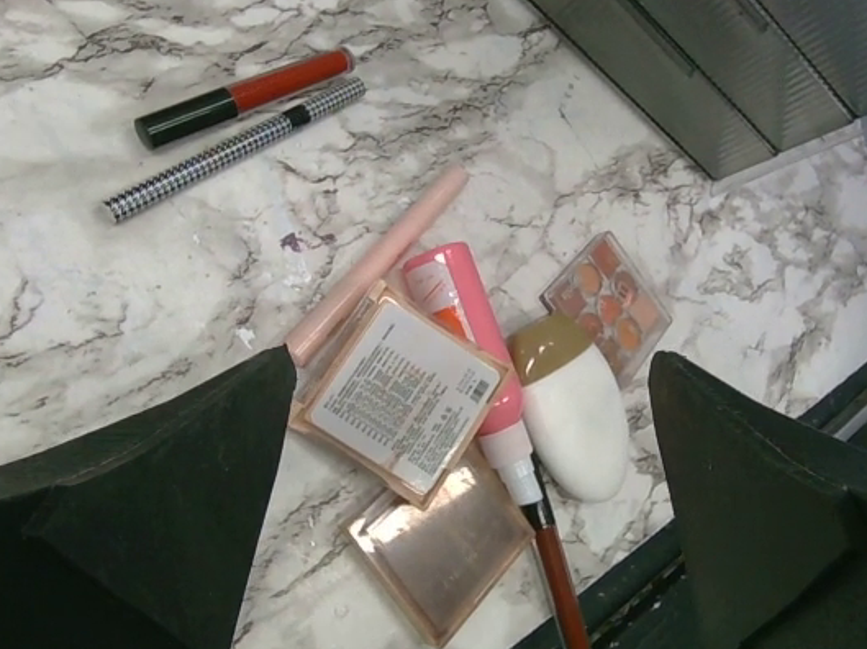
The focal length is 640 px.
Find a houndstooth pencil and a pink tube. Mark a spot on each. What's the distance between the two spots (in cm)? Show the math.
Houndstooth pencil: pixel (338, 95), depth ≈ 30.1 cm
Pink tube: pixel (444, 284), depth ≈ 28.6 cm
Offset in the image plane ≈ 10.3 cm
Depth offset = 30.1 − 28.6 = 1.5 cm
Straight-line distance = √(offset in the image plane² + depth offset²) = √(10.3² + 1.5²) = 10.4 cm
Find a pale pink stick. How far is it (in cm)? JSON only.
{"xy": [341, 297], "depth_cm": 28.1}
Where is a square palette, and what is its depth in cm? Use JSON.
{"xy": [600, 289], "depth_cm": 37.0}
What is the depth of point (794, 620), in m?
0.077
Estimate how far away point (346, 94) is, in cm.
30.5
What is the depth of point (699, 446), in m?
0.114
